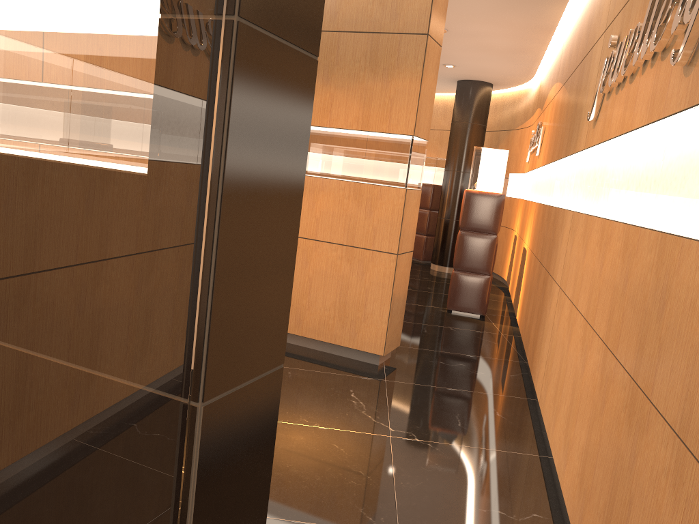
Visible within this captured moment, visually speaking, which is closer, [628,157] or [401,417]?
[628,157]

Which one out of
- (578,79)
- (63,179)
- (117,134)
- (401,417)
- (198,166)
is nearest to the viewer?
(63,179)

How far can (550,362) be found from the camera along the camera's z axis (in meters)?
3.97

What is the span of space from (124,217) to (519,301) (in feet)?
20.7

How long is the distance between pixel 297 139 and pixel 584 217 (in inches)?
95.6

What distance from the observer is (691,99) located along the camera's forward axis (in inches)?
76.0

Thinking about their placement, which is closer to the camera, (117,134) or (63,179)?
(63,179)

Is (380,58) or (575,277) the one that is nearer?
(575,277)

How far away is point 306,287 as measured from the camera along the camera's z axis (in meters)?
5.08

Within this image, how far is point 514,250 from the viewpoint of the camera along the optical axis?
360 inches

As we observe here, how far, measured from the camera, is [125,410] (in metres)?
1.15

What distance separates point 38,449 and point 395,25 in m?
4.30

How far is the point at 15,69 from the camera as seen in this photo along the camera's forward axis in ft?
2.50

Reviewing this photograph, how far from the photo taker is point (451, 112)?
12.1m

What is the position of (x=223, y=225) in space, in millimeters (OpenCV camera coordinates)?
(-287, -83, 1380)

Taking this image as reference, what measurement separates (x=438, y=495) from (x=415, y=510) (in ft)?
0.67

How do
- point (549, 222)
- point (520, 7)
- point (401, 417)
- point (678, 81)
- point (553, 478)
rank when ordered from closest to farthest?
point (678, 81) < point (553, 478) < point (401, 417) < point (549, 222) < point (520, 7)

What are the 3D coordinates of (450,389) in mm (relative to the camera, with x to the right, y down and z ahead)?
(762, 963, 4580)

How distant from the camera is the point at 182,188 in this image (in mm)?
1232

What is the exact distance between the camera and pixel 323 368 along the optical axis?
4.69m

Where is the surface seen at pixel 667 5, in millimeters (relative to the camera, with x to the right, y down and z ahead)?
(1189, -962, 2266)

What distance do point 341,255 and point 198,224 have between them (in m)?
3.61

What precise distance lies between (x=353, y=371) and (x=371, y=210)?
4.17 ft
